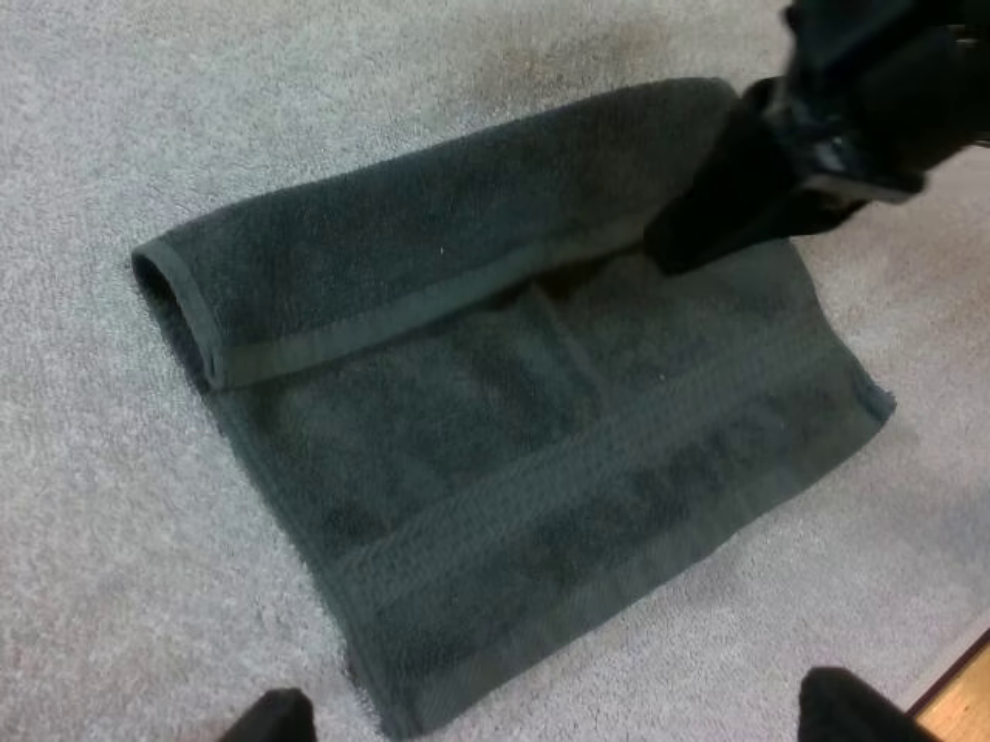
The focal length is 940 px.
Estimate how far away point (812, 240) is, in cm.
45.3
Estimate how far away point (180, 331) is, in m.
0.312
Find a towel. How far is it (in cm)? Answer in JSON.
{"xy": [511, 435], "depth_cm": 35.8}
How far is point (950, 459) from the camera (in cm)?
44.1
